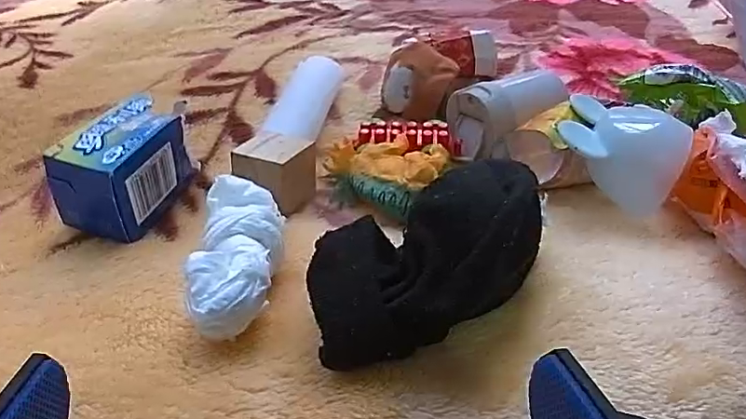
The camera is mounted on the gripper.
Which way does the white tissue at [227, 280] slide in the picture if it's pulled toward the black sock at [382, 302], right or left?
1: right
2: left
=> 1
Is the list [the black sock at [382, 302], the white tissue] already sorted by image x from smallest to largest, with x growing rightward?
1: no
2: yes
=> 1
